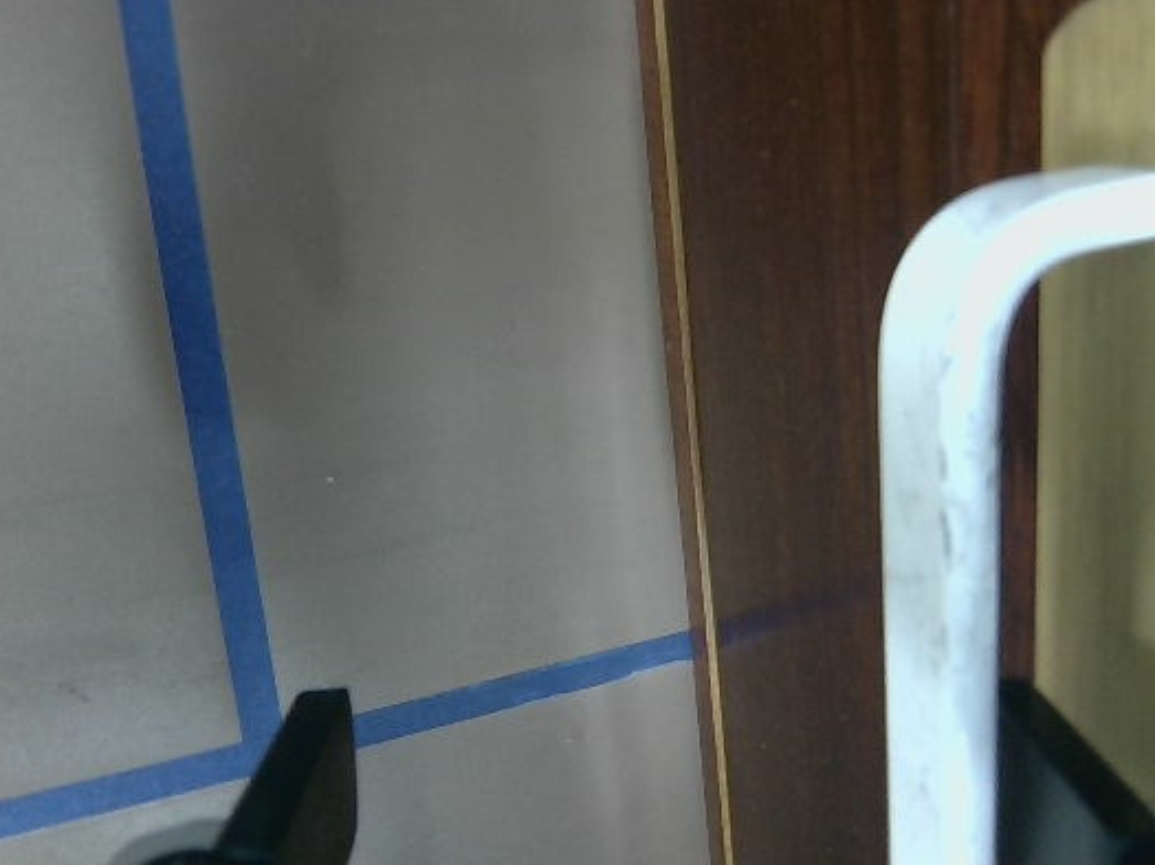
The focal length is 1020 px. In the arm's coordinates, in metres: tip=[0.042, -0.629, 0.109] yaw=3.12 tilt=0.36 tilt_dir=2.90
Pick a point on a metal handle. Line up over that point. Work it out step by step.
Metal handle: pixel (944, 516)
Where the gripper would land: (478, 488)
Error right in the picture ~ 0.016 m
Error up in the picture ~ 0.044 m (measured in the arm's xy plane; from this camera angle, the point appears below the landing spot)
Picture right, in the arm's axes = (cos(yaw), sin(yaw)) = (cos(3.12), sin(3.12)) = (-1.000, 0.022)
Picture up, in the arm's axes = (-sin(yaw), cos(yaw)) = (-0.022, -1.000)
Move = error right * picture right + error up * picture up = 0.016 * (-1.000, 0.022) + 0.044 * (-0.022, -1.000) = (-0.017, -0.044) m
New position = tip + move = (0.042, -0.629) + (-0.017, -0.044) = (0.025, -0.673) m
Length of the move = sqrt((-0.017)**2 + (-0.044)**2) = 0.047 m
Lined up already (within 0.02 m)? 0.047 >= 0.02, so no
